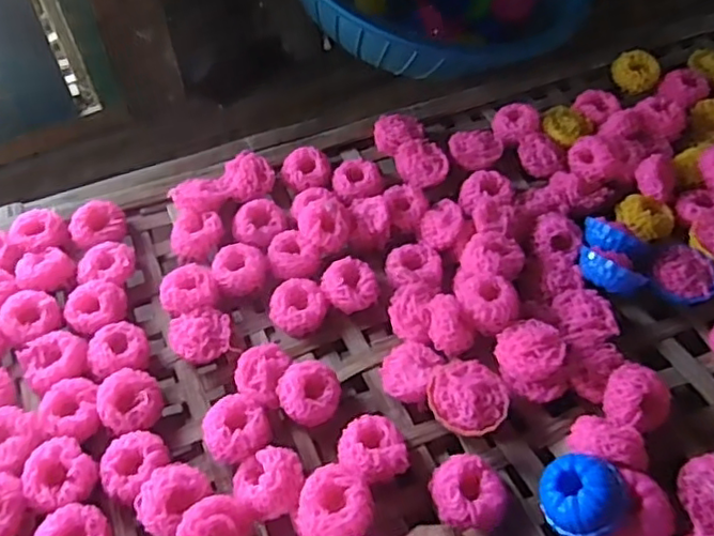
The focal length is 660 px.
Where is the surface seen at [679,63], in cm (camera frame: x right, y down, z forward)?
(37.9, -24.3, 77.6)

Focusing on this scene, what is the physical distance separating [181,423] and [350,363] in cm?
15.5

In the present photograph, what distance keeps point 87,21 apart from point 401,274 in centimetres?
52.3

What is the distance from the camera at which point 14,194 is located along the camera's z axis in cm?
89.5

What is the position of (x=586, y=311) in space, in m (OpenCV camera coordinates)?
(0.196, 0.035, 0.586)

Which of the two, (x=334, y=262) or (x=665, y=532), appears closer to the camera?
(x=665, y=532)

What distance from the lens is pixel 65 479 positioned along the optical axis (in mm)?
507

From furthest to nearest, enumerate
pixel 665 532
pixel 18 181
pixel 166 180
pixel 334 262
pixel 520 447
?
pixel 18 181 > pixel 166 180 > pixel 334 262 > pixel 520 447 > pixel 665 532

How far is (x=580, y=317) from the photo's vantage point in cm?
58.5

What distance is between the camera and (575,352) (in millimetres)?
566

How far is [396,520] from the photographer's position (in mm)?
516

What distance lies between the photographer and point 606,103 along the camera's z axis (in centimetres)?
74.5

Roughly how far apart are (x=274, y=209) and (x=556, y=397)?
31.1cm

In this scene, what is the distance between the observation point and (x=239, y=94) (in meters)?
0.99

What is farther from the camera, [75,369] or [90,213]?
[90,213]

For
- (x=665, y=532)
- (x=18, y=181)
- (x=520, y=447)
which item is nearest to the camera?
(x=665, y=532)

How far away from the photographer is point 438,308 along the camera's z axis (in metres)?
0.58

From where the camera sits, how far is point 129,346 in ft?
1.89

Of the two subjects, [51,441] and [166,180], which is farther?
[166,180]

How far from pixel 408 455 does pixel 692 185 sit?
0.40 metres

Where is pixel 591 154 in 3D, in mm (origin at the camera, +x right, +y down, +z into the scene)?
(243, -120, 691)

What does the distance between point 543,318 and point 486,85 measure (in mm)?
349

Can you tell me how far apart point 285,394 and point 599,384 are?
249 millimetres
